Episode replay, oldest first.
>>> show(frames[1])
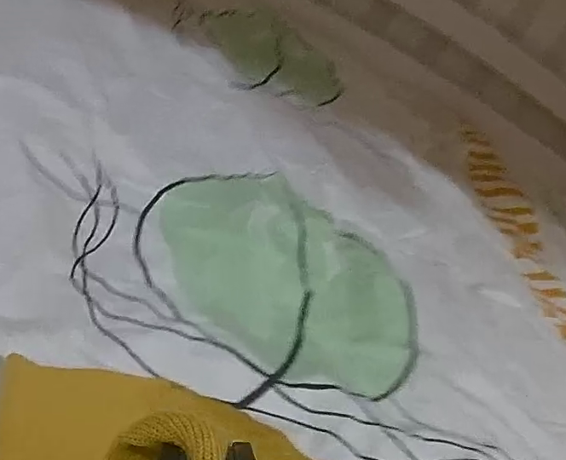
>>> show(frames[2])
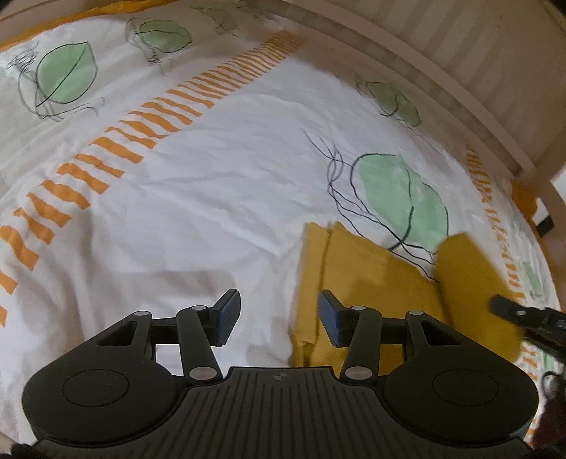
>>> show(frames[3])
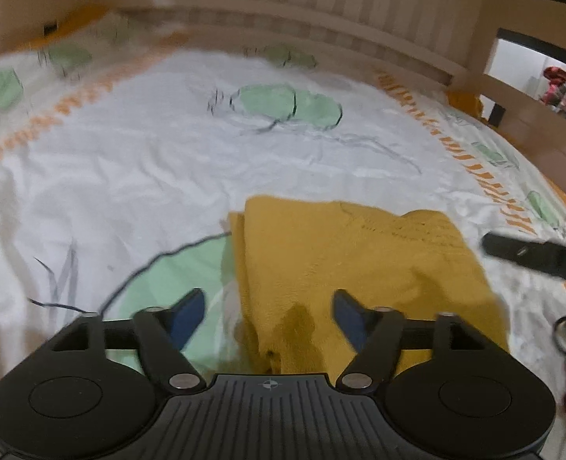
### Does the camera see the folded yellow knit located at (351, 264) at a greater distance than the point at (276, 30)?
No.

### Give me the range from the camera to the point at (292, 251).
Roughly 20.0 cm.

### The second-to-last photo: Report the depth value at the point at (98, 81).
Roughly 29.9 cm.

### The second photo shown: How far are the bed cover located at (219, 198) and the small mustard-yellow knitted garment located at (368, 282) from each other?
Roughly 19.5 cm.

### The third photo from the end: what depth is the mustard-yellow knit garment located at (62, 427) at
Roughly 25.2 cm.

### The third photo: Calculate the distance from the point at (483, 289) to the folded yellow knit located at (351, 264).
Roughly 12.8 cm.

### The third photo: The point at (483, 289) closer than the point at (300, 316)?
No.

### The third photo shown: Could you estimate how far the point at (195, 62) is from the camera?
Roughly 70.3 cm.

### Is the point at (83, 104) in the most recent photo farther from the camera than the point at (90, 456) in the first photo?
Yes.

